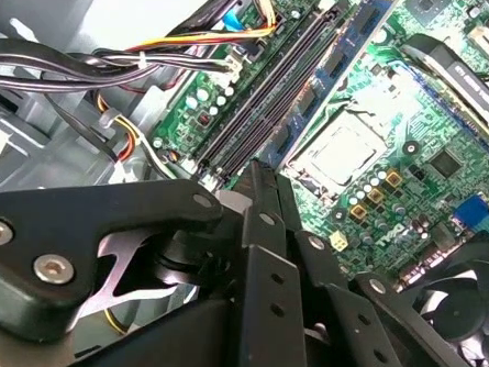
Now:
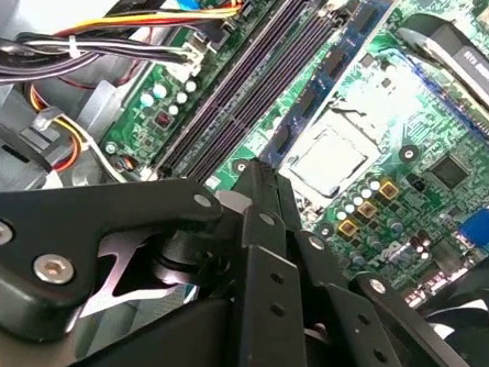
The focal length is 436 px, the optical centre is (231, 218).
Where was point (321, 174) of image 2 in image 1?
[336, 165]
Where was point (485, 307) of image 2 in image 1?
[474, 276]
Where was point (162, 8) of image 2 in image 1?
[212, 29]
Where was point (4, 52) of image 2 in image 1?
[89, 64]
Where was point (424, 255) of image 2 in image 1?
[424, 235]
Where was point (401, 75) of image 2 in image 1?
[405, 82]
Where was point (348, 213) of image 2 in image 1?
[359, 199]
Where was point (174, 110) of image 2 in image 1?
[214, 111]
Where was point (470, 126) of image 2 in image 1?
[462, 125]
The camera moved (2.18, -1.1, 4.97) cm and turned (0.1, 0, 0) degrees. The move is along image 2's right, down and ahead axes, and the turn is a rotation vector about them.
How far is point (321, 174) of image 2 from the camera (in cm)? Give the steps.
In image 1: (336, 165)
Lens distortion: small
With the camera's turn undone = (336, 165) rotated by (-0.1, 0, 0) degrees = (336, 166)
Shift in x = 336 − 321 = 15 px
Pixels from centre = 336 − 231 = 105 px
Depth = (focal length × move right − pixels from centre × move ahead) / shift = (436 × 2.18 − 105 × 4.97) / 15 = (950.48 − 521.85) / 15 = 428.63 / 15 = 28.6 cm
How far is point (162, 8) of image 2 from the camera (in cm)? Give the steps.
In image 1: (212, 29)
Lens distortion: small
With the camera's turn undone = (212, 29) rotated by (-0.1, 0, 0) degrees = (212, 30)
Shift in x = 212 − 162 = 50 px
Pixels from centre = 212 − 231 = -19 px
Depth = (focal length × move right − pixels from centre × move ahead) / shift = (436 × 2.18 − (-19) × 4.97) / 50 = (950.48 − (-94.43)) / 50 = 1044.91 / 50 = 20.9 cm
